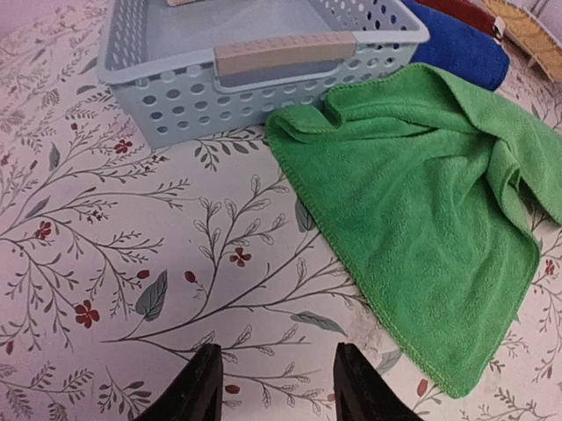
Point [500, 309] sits 7 inches from the camera.
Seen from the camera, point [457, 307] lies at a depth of 7 inches.
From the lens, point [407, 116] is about 8 inches away.
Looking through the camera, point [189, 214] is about 7 inches away.
